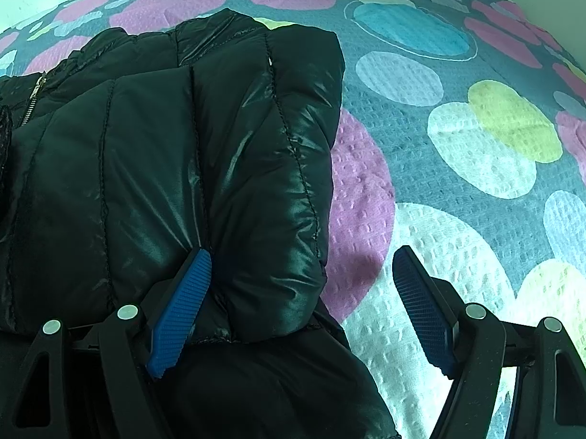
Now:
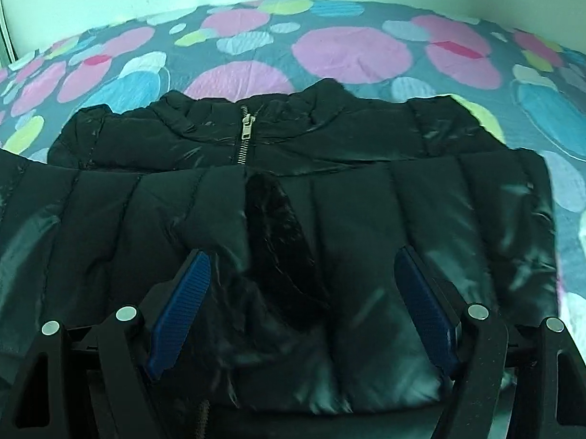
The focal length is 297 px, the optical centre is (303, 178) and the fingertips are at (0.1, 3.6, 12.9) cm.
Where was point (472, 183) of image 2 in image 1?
[197, 83]
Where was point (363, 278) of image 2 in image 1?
[47, 187]
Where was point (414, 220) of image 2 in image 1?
[111, 124]
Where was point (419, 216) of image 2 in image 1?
[117, 120]
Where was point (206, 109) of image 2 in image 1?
[16, 82]
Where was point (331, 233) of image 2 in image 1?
[40, 152]
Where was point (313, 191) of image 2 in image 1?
[48, 123]
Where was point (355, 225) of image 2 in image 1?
[59, 140]
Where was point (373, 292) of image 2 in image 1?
[55, 196]
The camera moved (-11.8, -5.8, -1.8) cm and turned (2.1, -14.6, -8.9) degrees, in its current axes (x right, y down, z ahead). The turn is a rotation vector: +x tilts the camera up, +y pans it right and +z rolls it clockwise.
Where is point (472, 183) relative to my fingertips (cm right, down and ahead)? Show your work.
Match in image 1: (197, 83)
Lens distortion: too large to triangulate
Depth by eye ≈ 17.6 cm
Right of the camera ≈ 11.3 cm
Down from the camera ≈ 0.4 cm
From the fingertips = (right, down, depth) − fingertips = (11.3, 0.4, 17.6) − (0.1, 3.6, 12.9) = (11.2, -3.2, 4.7) cm
Between the fingers? no
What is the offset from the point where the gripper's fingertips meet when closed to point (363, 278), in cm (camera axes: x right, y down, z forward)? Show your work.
Match in image 1: (47, 187)
Lens distortion: too large to triangulate
Depth by eye ≈ 14.1 cm
Right of the camera ≈ 3.0 cm
Down from the camera ≈ 5.0 cm
From the fingertips = (right, down, depth) − fingertips = (3.0, 5.0, 14.1) − (0.1, 3.6, 12.9) = (2.9, 1.4, 1.2) cm
Between the fingers? maybe
